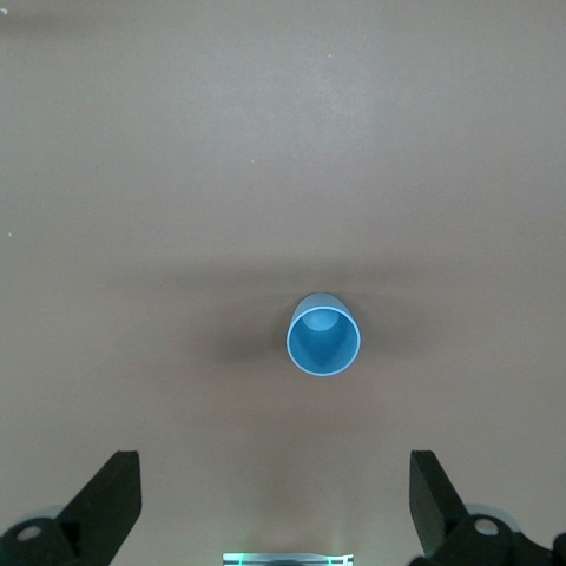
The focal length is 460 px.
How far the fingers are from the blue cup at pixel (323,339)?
My estimate: 40.8 cm.
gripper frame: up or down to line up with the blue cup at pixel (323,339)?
The gripper should go down.
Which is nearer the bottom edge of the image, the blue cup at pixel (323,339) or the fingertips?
The fingertips are nearer the bottom of the image than the blue cup at pixel (323,339).
